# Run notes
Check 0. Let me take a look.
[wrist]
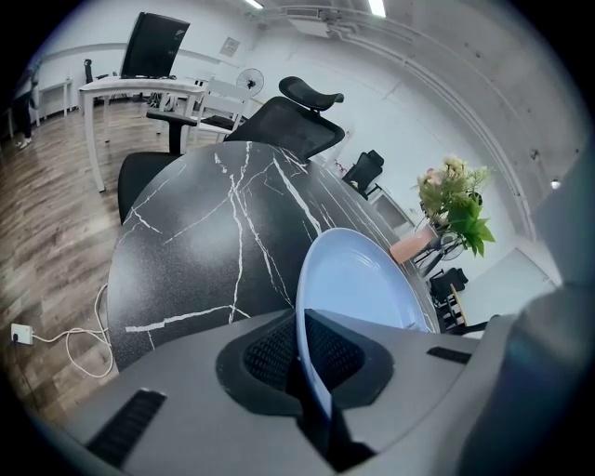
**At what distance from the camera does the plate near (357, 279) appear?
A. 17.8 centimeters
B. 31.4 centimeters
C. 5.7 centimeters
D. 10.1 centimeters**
A. 17.8 centimeters

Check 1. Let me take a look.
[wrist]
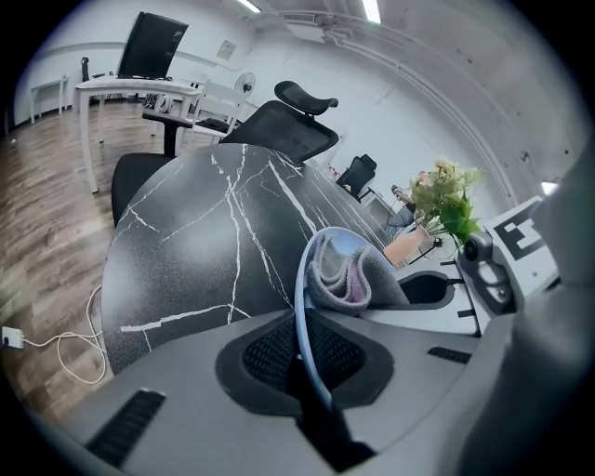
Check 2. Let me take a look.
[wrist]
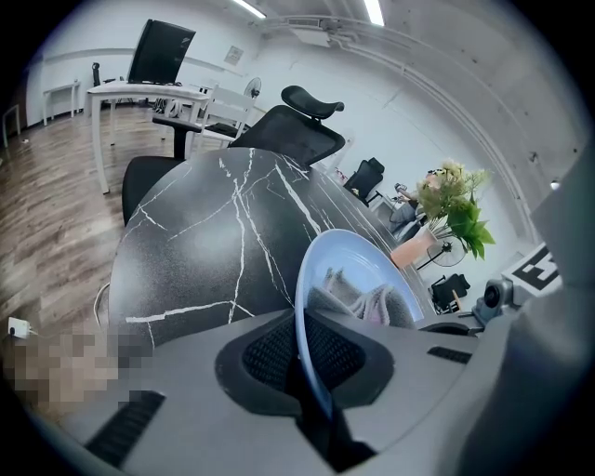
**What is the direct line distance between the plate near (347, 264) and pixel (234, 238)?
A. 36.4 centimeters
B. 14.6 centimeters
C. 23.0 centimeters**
B. 14.6 centimeters

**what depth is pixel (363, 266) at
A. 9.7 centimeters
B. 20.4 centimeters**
B. 20.4 centimeters

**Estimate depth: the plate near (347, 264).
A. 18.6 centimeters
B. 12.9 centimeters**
A. 18.6 centimeters

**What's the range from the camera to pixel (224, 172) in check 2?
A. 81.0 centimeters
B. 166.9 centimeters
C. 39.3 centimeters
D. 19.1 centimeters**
D. 19.1 centimeters

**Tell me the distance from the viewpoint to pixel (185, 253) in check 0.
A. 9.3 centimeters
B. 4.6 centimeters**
A. 9.3 centimeters

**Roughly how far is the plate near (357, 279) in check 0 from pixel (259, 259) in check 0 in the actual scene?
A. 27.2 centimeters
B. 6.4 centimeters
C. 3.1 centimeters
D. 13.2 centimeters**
D. 13.2 centimeters

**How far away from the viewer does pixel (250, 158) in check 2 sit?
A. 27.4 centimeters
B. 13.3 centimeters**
A. 27.4 centimeters

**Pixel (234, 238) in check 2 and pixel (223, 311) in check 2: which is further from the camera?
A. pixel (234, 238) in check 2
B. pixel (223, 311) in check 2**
A. pixel (234, 238) in check 2

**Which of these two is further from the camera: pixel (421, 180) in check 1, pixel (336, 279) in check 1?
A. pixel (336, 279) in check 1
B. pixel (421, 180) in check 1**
B. pixel (421, 180) in check 1

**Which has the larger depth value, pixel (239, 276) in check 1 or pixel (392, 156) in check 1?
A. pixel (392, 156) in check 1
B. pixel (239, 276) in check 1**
A. pixel (392, 156) in check 1

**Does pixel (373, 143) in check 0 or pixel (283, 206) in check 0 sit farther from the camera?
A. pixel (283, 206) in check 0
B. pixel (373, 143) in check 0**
B. pixel (373, 143) in check 0

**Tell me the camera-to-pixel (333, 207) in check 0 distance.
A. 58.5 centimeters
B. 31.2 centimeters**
B. 31.2 centimeters

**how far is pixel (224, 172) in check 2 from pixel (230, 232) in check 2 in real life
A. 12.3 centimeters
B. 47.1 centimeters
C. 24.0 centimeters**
A. 12.3 centimeters

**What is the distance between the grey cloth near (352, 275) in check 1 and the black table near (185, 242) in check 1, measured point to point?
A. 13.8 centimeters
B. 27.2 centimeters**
A. 13.8 centimeters

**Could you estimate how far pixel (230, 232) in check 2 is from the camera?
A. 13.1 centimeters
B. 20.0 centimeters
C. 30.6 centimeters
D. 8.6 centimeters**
A. 13.1 centimeters

